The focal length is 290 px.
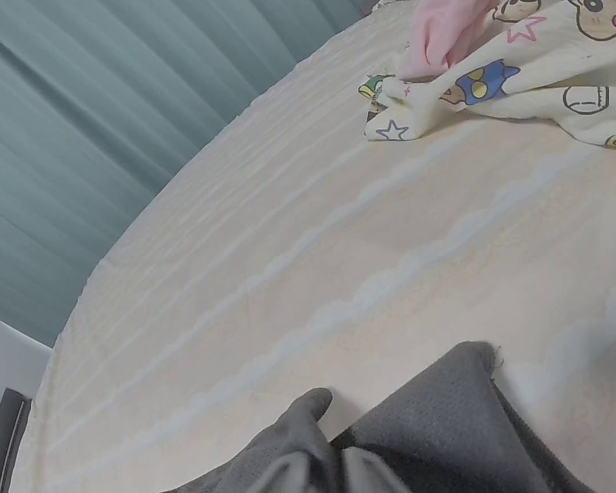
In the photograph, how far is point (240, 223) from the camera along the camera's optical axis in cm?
31.6

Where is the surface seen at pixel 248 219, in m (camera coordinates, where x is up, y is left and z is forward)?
(0.029, 0.062, 0.308)

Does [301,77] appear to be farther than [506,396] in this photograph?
Yes

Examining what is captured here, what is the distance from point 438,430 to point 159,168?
5.096ft

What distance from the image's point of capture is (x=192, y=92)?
1208 millimetres

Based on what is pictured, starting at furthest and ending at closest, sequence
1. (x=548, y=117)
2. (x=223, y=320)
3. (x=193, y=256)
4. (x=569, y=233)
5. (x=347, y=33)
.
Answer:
(x=347, y=33) → (x=193, y=256) → (x=223, y=320) → (x=548, y=117) → (x=569, y=233)

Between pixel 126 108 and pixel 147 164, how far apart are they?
0.281 metres

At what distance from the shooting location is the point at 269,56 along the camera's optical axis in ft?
3.915

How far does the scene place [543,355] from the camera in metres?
0.080

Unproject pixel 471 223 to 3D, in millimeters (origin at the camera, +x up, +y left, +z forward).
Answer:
(13, -81, 137)

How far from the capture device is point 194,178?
28.20 inches

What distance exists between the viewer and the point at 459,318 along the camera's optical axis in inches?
4.31

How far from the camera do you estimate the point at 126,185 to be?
4.443 ft

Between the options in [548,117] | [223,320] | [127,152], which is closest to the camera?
[548,117]

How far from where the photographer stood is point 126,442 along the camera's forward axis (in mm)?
200

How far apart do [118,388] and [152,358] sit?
0.078 m

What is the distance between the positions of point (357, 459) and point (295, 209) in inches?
8.27

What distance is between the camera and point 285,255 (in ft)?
0.719

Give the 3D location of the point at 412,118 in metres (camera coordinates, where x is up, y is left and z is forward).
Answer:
(0.099, -0.077, 0.212)

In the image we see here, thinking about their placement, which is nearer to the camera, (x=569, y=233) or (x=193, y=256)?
(x=569, y=233)

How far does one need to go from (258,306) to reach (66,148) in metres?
1.592

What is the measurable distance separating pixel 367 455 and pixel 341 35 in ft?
3.616

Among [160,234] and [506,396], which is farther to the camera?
[160,234]
